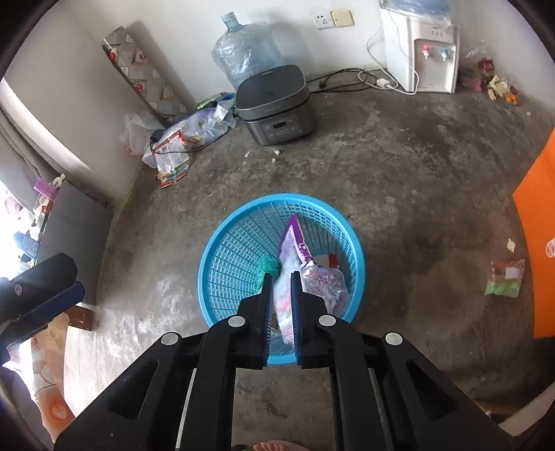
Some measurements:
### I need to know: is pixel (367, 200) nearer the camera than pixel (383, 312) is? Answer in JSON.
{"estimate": false}

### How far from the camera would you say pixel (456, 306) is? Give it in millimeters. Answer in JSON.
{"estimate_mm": 344}

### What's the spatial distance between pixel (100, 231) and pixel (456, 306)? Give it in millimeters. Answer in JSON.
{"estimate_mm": 1531}

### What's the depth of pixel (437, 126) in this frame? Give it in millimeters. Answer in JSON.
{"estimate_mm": 553}

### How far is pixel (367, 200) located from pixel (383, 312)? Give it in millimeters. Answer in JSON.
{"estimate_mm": 287}

